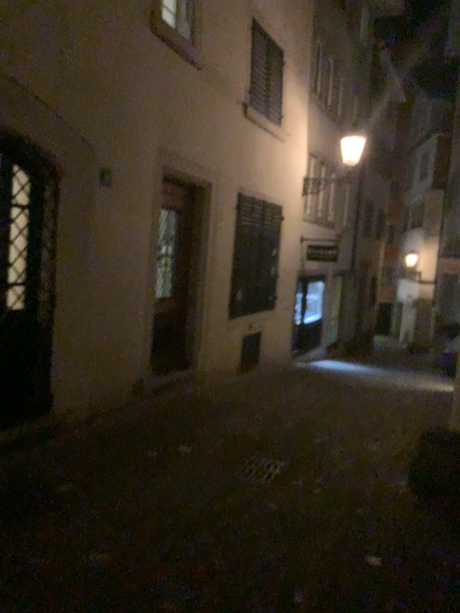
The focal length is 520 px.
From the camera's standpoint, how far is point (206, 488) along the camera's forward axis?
3.92 meters

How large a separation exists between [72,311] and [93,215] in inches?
36.2

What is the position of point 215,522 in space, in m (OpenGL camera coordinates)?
(-0.09, -1.46, -3.39)

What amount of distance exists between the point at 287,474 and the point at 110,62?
3.97 metres

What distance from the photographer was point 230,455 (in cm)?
475

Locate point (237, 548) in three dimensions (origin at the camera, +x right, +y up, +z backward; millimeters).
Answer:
(48, -1479, -3074)

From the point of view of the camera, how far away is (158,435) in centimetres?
487

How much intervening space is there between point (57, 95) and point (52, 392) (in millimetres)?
2570

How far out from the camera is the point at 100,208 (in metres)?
4.92

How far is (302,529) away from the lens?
3.36 metres

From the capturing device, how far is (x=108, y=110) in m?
4.78

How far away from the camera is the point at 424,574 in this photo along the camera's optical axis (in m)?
2.88

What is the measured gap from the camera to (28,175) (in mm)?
4320

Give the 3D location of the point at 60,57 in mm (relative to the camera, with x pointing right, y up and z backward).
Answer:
(-1361, 1950, -4160)

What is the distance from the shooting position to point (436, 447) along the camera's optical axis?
3.97 meters

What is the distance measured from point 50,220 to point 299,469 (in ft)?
10.1
